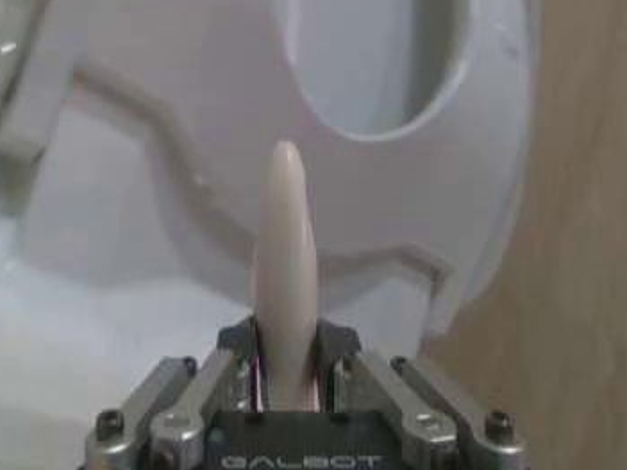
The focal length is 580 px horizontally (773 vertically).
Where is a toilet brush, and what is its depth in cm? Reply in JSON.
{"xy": [283, 261], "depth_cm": 18.0}
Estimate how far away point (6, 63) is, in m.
0.301
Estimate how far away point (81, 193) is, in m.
0.326
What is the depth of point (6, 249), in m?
0.310
